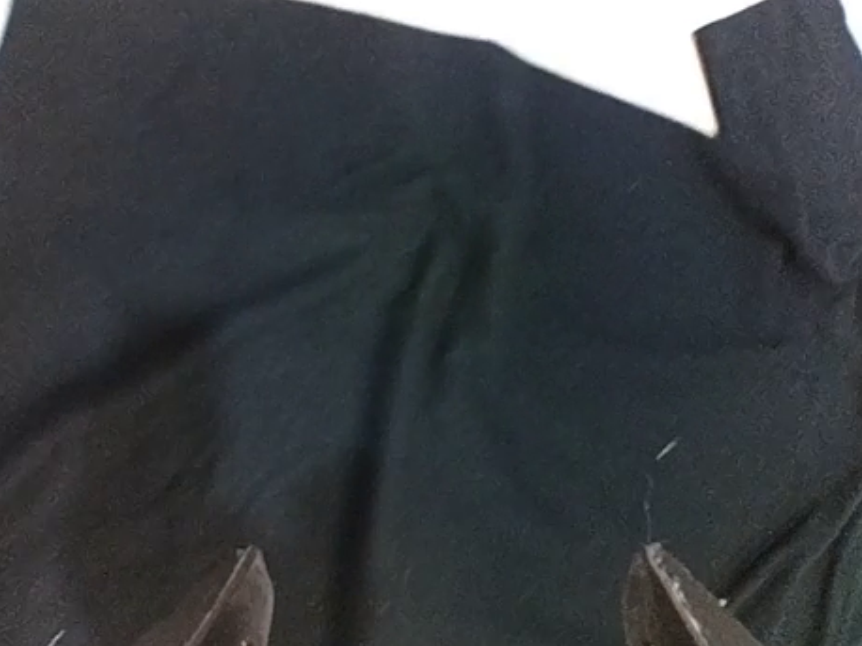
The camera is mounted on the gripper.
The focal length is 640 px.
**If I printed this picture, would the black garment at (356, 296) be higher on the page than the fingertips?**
Yes.

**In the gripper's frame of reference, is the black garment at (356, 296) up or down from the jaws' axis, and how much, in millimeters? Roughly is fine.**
39 millimetres down.

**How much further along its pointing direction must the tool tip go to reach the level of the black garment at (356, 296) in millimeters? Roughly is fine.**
Approximately 168 millimetres.

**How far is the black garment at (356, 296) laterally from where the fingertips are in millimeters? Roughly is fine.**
37 millimetres to the left.

